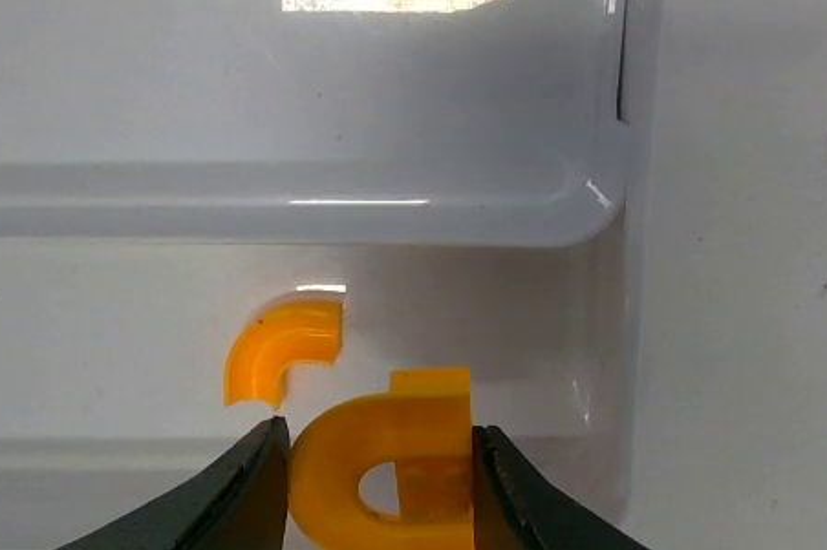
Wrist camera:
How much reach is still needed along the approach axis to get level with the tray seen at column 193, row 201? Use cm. 7.2 centimetres
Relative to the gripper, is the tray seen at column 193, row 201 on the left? yes
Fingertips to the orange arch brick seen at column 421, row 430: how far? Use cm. 1.4 centimetres
